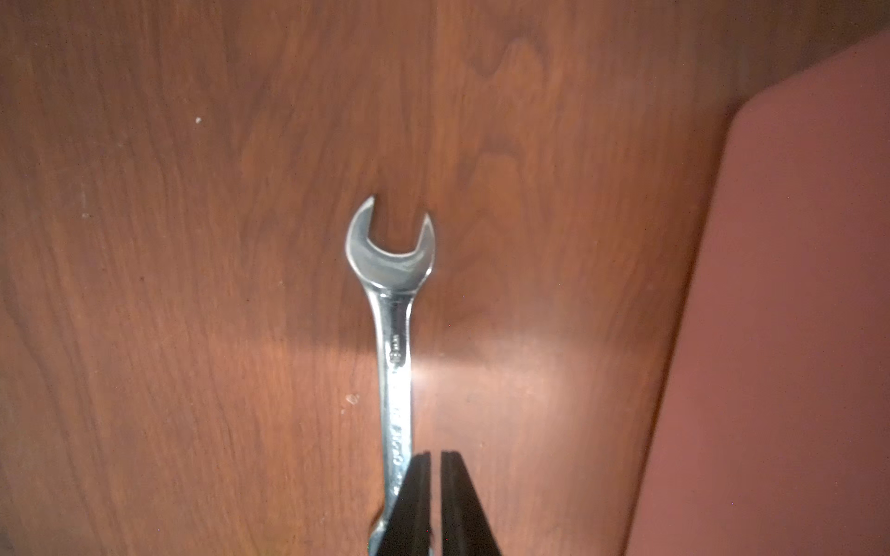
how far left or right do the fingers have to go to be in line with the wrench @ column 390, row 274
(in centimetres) 2.0cm left
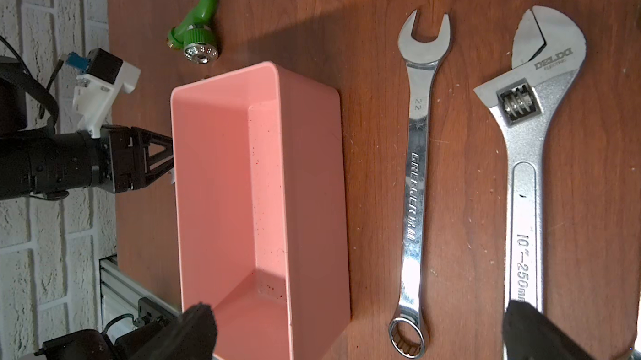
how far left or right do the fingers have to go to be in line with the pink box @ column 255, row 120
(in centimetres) 13.0cm left
